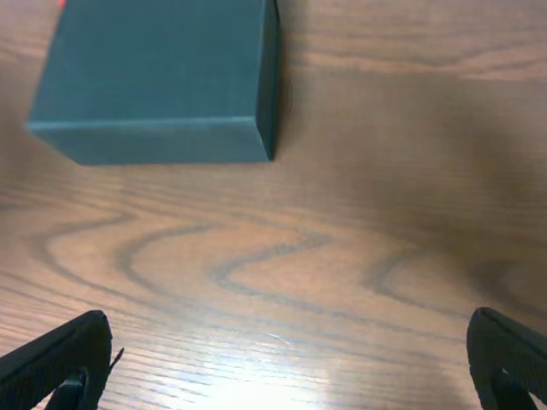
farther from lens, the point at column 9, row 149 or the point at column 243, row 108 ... point at column 9, row 149
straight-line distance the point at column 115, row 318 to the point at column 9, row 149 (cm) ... 23.9
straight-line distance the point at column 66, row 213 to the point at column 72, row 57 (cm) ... 15.5
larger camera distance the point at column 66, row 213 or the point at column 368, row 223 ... point at column 66, row 213
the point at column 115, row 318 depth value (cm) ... 34.5
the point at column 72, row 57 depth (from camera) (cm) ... 33.3
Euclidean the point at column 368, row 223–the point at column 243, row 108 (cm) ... 15.1
